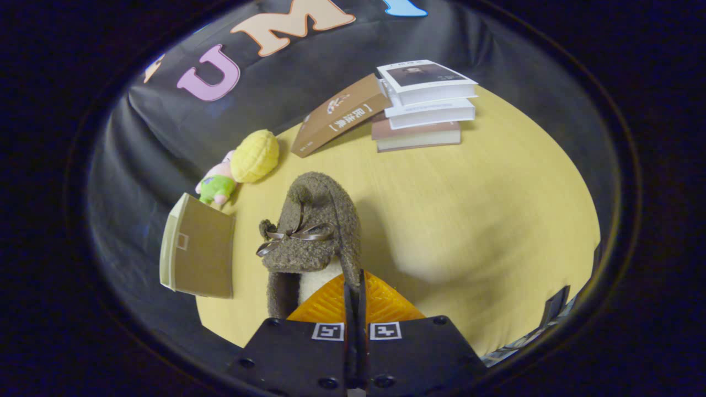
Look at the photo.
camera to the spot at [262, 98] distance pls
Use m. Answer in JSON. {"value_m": 0.516}
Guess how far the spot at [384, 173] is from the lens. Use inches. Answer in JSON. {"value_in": 12.6}
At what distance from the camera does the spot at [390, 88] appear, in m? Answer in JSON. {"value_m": 0.295}
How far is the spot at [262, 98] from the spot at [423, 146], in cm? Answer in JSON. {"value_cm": 64.1}
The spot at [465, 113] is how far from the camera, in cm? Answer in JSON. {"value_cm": 23.4}
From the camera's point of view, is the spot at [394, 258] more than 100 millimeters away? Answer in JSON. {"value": true}
